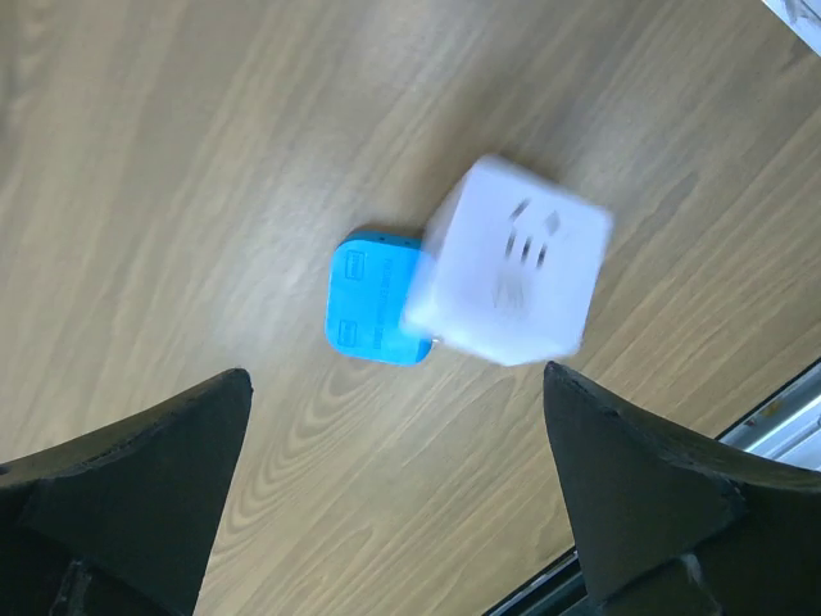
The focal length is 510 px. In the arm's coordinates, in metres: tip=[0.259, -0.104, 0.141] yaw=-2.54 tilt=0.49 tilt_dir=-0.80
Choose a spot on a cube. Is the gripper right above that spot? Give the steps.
Cube: pixel (511, 263)
Spot straight below the gripper: (420, 276)
Offset right in the image ≈ 0.037 m
Offset up in the image ≈ 0.020 m
Image right, in the arm's axes = (cos(yaw), sin(yaw)) = (cos(-2.54), sin(-2.54)) = (-0.824, -0.566)
Image up, in the arm's axes = (-sin(yaw), cos(yaw)) = (0.566, -0.824)
Move = offset right × image right + offset up × image up = 0.037 × (-0.824, -0.566) + 0.020 × (0.566, -0.824) = (-0.019, -0.037) m
Target = tip + move = (0.259, -0.104) + (-0.019, -0.037) = (0.240, -0.141) m
Length of the move = √((-0.019)² + (-0.037)²) = 0.042 m
Lined up (within 0.02 m)? 0.042 ≥ 0.02, so no
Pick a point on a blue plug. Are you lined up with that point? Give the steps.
Blue plug: pixel (368, 315)
Spot straight below the gripper: (420, 276)
Offset right in the image ≈ -0.029 m
Offset up in the image ≈ -0.026 m
Image right, in the arm's axes = (cos(yaw), sin(yaw)) = (cos(-2.54), sin(-2.54)) = (-0.824, -0.566)
Image up, in the arm's axes = (-sin(yaw), cos(yaw)) = (0.566, -0.824)
Move = offset right × image right + offset up × image up = -0.029 × (-0.824, -0.566) + (-0.026) × (0.566, -0.824) = (0.009, 0.038) m
Target = tip + move = (0.259, -0.104) + (0.009, 0.038) = (0.268, -0.066) m
Length of the move = √(0.009² + 0.038²) = 0.039 m
Lined up (within 0.02 m)? 0.039 ≥ 0.02, so no
